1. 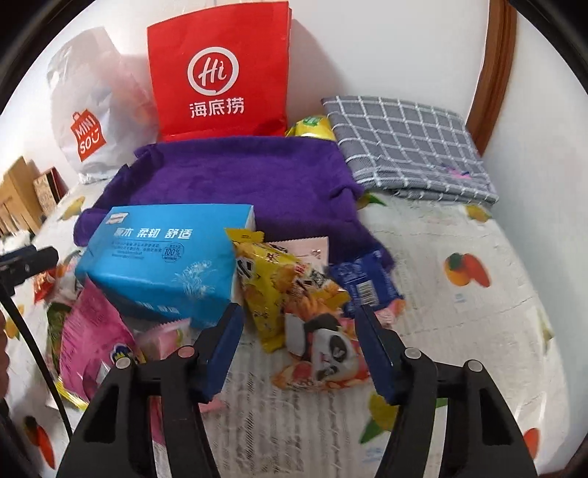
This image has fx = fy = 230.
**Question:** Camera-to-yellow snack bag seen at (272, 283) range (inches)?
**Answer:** 5.3

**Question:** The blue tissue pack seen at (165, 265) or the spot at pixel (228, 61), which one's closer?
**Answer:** blue tissue pack seen at (165, 265)

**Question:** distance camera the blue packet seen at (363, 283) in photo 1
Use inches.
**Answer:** 7.1

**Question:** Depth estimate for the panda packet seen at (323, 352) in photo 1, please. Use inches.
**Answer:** 4.6

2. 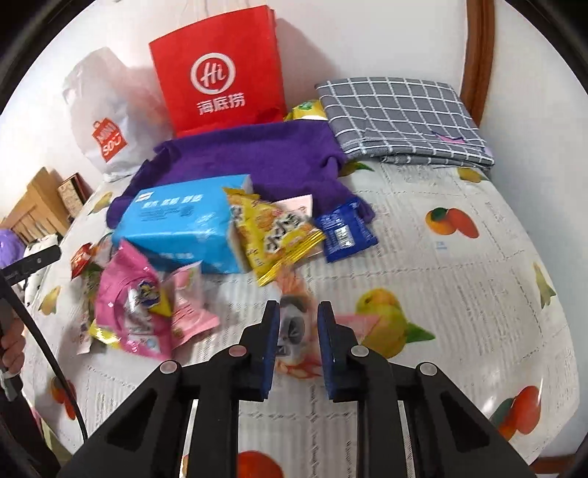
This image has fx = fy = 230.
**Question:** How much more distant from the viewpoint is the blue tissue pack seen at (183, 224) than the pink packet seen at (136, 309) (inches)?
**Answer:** 1.7

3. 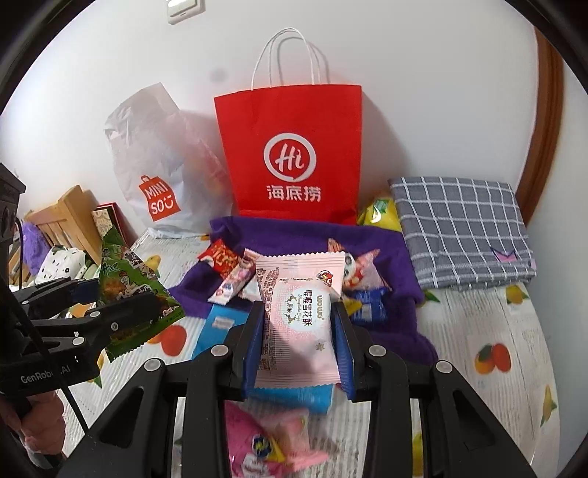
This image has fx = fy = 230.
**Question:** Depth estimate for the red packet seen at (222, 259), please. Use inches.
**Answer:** 13.9

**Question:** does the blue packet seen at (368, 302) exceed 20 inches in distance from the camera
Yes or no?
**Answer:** no

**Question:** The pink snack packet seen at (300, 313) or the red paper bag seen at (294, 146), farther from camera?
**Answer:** red paper bag

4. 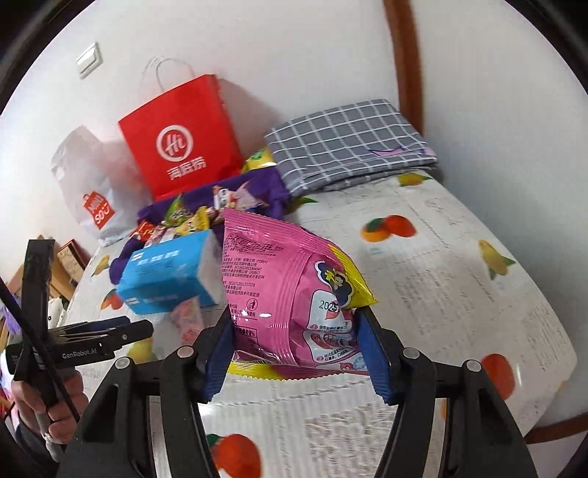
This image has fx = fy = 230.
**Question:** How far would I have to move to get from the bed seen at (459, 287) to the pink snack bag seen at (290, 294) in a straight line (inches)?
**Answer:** 8.7

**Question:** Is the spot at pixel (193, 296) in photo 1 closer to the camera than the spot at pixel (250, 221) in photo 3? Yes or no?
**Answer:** yes

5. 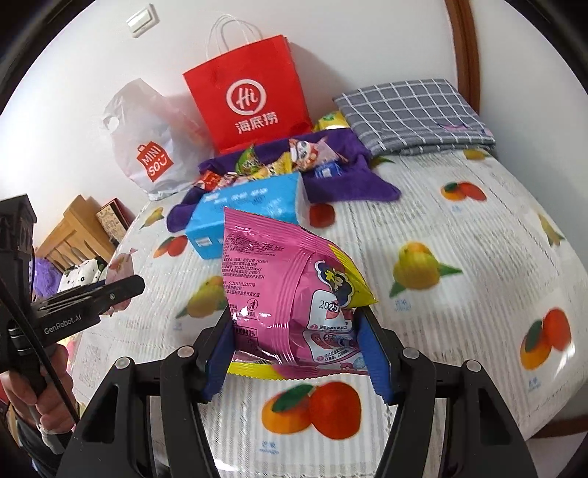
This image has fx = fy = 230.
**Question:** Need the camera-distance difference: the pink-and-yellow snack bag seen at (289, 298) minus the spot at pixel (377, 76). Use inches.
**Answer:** -13.0

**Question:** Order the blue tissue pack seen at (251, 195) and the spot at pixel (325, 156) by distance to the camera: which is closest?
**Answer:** blue tissue pack seen at (251, 195)

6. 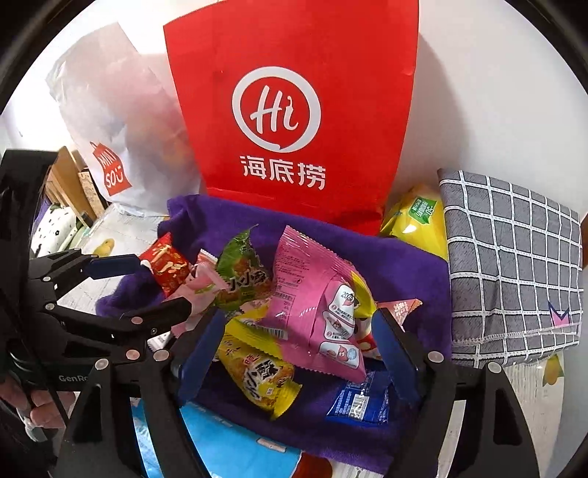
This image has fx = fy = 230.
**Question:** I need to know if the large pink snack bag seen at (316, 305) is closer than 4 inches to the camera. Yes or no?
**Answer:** no

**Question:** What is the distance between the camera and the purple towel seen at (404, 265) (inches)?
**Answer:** 8.7

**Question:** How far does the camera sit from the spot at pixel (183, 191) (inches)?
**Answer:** 11.3

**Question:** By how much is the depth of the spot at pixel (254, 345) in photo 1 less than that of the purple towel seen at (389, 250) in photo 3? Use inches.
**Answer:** 7.9

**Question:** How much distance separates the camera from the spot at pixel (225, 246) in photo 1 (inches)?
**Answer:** 5.6

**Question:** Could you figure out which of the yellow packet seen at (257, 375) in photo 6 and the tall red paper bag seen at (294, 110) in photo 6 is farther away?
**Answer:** tall red paper bag

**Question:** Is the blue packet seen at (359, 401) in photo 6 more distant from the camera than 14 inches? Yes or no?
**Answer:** no

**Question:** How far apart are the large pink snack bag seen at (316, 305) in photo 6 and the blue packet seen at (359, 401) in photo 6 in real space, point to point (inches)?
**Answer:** 3.8

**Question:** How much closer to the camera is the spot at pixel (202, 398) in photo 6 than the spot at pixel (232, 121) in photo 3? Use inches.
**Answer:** 6.7

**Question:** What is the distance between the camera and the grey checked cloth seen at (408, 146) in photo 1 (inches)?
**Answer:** 13.2

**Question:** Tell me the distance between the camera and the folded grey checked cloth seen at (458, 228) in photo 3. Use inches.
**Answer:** 13.9

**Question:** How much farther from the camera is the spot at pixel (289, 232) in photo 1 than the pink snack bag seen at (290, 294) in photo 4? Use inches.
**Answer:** 4.2

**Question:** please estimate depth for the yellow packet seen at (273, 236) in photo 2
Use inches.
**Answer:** 7.4

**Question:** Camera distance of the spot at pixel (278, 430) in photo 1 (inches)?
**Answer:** 4.5

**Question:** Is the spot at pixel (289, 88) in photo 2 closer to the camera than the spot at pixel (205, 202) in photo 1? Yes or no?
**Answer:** no

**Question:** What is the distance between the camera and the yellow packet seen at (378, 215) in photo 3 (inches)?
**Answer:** 15.6

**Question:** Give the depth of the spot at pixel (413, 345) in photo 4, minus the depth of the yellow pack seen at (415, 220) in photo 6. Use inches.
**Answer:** -2.0

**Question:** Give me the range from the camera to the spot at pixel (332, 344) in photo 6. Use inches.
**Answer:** 5.2

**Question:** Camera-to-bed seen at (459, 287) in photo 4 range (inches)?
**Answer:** 8.2

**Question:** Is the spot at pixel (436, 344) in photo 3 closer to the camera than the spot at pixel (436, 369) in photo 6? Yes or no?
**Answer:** no

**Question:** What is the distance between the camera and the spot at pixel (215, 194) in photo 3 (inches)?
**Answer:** 16.2

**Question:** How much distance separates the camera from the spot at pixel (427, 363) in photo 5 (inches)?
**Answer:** 2.5

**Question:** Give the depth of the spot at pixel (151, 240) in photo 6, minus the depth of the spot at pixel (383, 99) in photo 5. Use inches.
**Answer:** -5.2

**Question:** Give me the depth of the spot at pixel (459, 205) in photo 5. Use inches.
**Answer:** 10.0

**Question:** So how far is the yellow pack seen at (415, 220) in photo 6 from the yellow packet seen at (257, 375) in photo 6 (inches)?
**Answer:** 8.7

